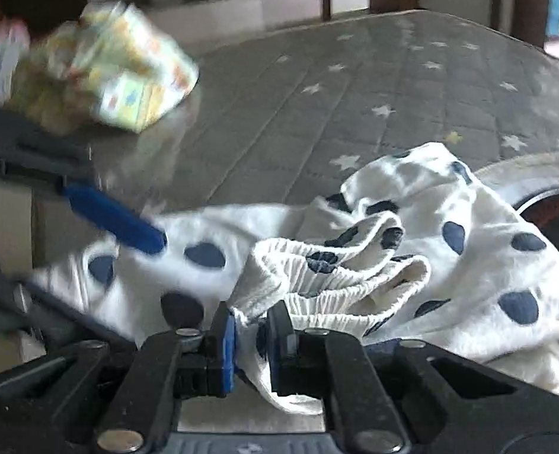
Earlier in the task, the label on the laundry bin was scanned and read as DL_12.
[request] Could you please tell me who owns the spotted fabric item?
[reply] I'm sorry, but the photo doesn't show who owns it.
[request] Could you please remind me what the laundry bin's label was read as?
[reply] The laundry bin's label was read as DL_12.
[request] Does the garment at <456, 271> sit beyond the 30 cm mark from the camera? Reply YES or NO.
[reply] NO
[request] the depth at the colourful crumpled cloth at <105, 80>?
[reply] 39.0 cm
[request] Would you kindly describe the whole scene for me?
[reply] A black gripper with some blue parts is at a piece of white fabric with dark spots. The fabric lies on a dark grey surface patterned with pale stars. A colourful crumpled cloth sits in the blurry background at the upper left.
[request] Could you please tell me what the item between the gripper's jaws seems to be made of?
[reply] Soft, ribbed fabric
